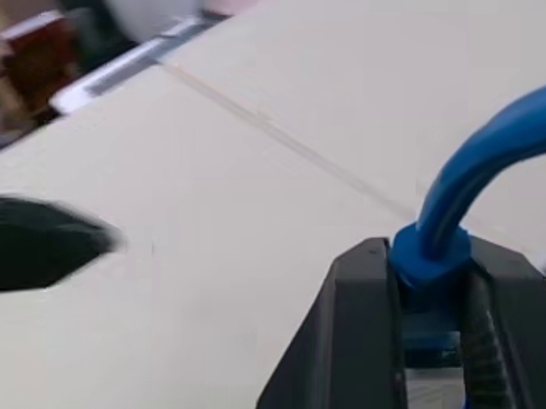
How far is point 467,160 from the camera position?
67 mm

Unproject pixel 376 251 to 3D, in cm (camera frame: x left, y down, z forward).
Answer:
(-1.4, 0.6, 8.7)

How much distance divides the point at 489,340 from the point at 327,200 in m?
0.365

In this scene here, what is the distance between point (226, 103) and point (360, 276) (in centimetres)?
54.6

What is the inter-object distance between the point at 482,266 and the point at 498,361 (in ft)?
0.053

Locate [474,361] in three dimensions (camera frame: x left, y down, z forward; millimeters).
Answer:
(-24, 19, 77)

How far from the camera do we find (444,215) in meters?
0.074

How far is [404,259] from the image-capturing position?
0.085 m

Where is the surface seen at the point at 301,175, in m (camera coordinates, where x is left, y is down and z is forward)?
(-0.021, -0.021, 0.472)

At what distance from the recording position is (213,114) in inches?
23.80

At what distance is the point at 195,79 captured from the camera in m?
0.684

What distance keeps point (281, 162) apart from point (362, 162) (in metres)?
0.069

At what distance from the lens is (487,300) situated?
0.244ft

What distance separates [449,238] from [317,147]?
416mm

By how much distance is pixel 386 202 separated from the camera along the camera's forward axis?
41.0cm

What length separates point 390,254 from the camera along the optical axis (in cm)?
8.6

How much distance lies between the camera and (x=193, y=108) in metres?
0.634
